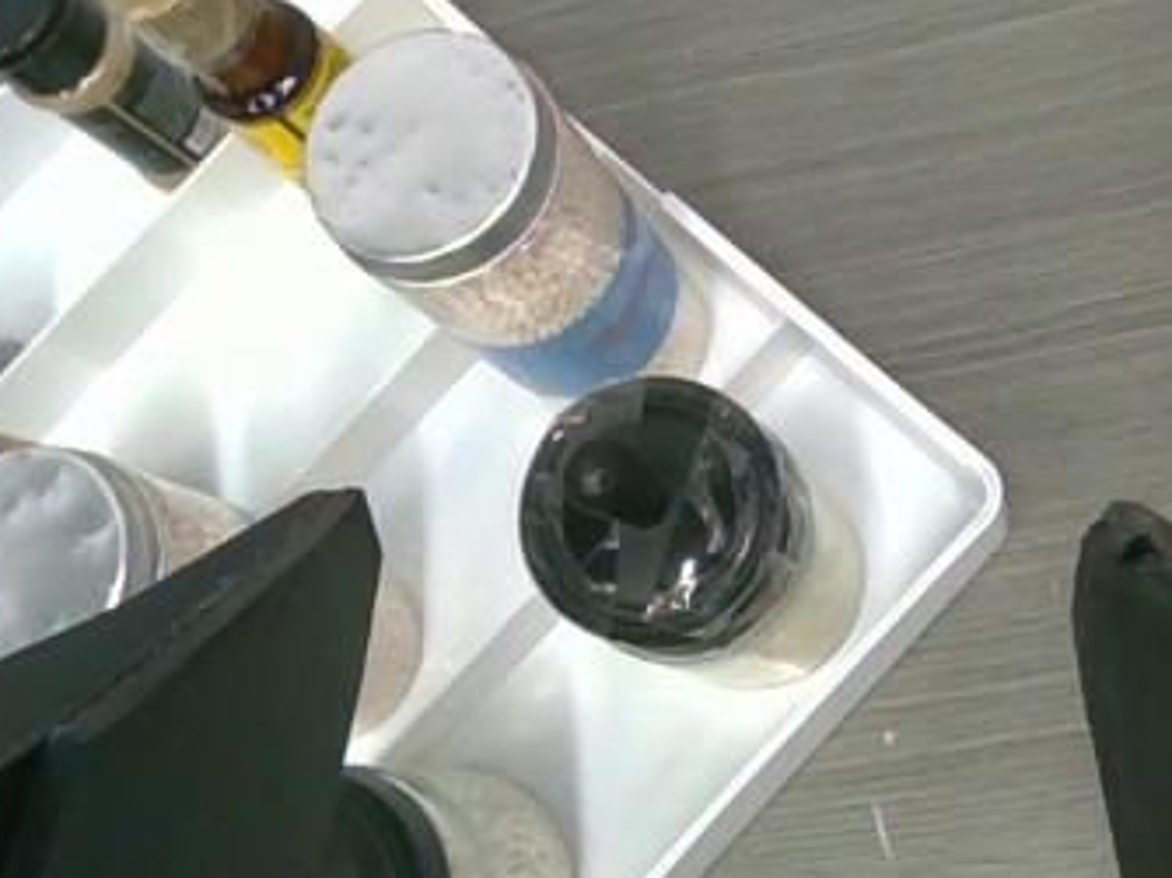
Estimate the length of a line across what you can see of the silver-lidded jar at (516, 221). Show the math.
Physical size ≈ 5.4 cm
Edges: (420, 302), (597, 154)
Size in pixels = √((597 − 420)² + (302 − 154)²) = 231 px
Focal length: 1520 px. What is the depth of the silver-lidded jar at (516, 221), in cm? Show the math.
Distance from the camera = focal length × physical size / size in pixels = 1520 × 5.4 / 231 = 35.5 cm
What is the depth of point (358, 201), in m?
0.334
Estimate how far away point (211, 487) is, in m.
0.493
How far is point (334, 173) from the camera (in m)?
0.337
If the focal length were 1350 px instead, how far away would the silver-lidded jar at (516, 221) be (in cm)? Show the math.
Distance from the camera = focal length × physical size / size in pixels = 1350 × 5.4 / 231 = 31.6 cm
